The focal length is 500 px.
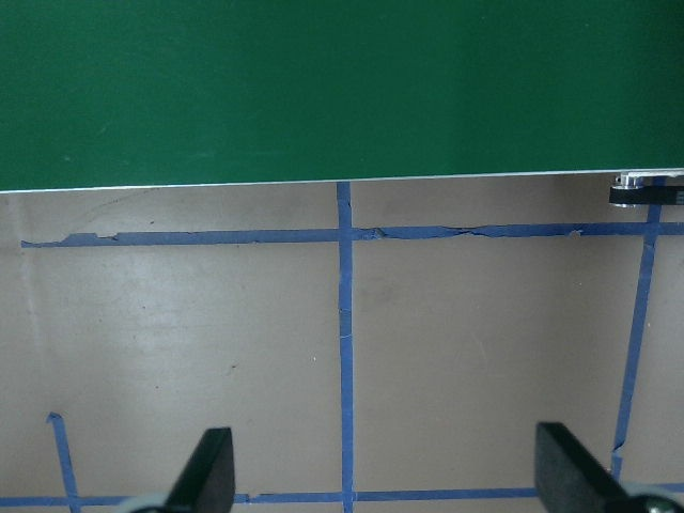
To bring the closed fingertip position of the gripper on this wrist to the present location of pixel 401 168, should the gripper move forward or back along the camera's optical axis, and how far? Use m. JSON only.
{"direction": "forward", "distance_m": 0.137}

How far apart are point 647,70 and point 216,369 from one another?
14.48 inches

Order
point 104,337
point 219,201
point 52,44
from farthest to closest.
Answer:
point 104,337 > point 219,201 > point 52,44

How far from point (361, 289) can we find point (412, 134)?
0.14 metres

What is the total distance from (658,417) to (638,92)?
290 millimetres

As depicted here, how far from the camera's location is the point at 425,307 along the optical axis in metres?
0.40

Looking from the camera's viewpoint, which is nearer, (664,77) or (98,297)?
(664,77)

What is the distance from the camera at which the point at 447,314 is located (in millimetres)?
401

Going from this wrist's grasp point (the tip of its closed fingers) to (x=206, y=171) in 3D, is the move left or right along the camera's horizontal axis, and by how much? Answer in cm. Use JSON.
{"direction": "left", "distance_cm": 9.4}

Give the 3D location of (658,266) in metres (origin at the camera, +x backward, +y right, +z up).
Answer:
(-0.392, 0.249, -0.008)

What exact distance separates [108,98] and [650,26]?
1.030ft

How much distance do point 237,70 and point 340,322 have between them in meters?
0.21

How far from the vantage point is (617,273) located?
15.47 inches

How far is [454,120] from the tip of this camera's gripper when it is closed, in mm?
198

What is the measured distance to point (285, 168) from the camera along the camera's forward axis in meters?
0.30

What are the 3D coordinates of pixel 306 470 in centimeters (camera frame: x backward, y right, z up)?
(-43.7, -3.3, -18.8)

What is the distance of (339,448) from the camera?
432 mm

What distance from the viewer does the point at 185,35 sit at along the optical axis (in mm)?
281

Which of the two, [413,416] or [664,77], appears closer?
[664,77]

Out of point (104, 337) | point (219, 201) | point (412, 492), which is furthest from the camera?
point (412, 492)

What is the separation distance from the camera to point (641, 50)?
28.4 cm

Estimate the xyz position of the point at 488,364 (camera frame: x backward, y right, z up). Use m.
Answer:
(-0.412, 0.120, -0.090)

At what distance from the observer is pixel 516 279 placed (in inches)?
15.49

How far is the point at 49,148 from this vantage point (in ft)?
0.97

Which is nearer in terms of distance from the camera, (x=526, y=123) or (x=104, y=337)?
(x=526, y=123)

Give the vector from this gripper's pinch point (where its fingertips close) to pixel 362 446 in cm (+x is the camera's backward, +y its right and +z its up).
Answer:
(-27.1, 0.4, -10.7)

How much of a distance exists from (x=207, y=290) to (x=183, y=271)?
24mm
